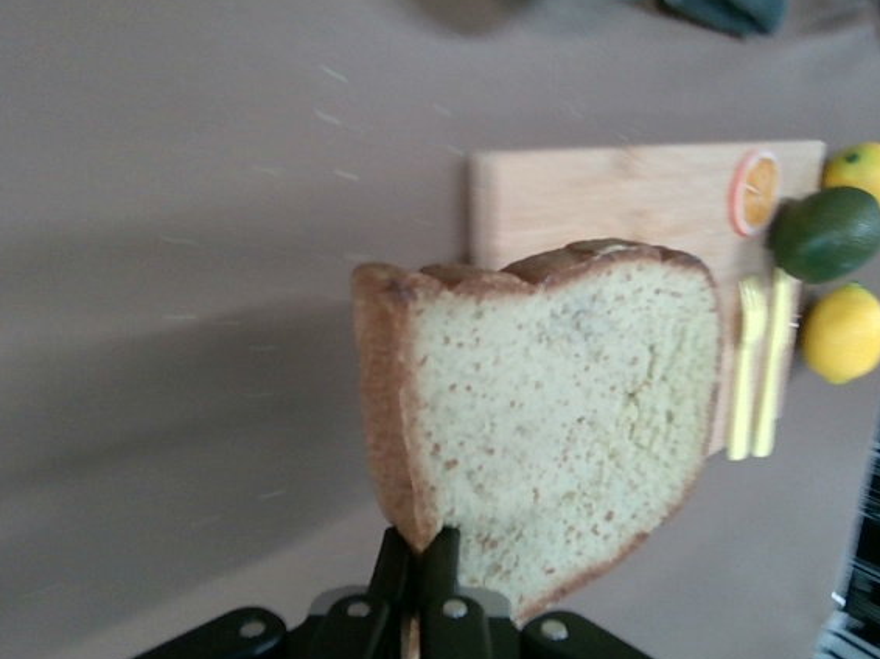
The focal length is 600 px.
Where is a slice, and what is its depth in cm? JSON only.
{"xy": [541, 390], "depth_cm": 16.2}
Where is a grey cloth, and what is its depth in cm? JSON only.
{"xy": [737, 2], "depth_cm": 33.7}
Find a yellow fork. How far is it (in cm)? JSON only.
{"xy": [751, 296], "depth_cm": 44.3}
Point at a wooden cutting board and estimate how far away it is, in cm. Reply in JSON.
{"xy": [538, 202], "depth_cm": 30.4}
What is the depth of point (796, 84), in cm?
44.4
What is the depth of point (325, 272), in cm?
26.3
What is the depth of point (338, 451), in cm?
29.0
